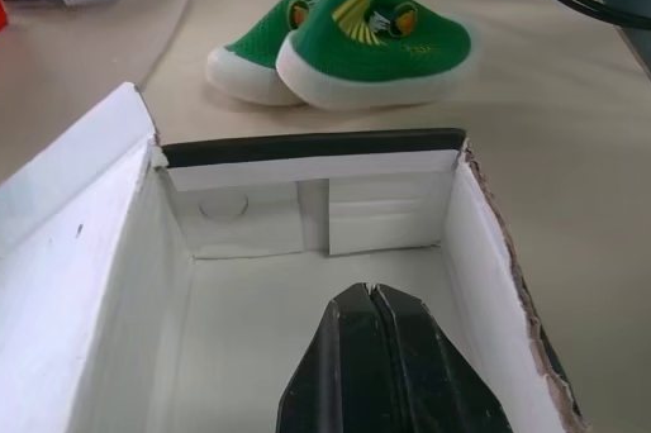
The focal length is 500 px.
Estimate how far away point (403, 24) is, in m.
0.24
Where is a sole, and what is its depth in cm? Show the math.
Position in the image: (237, 77)
Edge pixels: (246, 100), (261, 65)
Size in pixels = sqrt((261 - 246)**2 + (100 - 65)**2) = 38 px
True size ~ 1.8 cm
Distance = focal length * true size / size in pixels = 500 * 1.8 / 38 = 23.7 cm
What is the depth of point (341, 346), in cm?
7.0
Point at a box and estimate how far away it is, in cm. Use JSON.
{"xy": [114, 372], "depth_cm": 11.9}
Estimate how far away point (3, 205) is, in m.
0.18
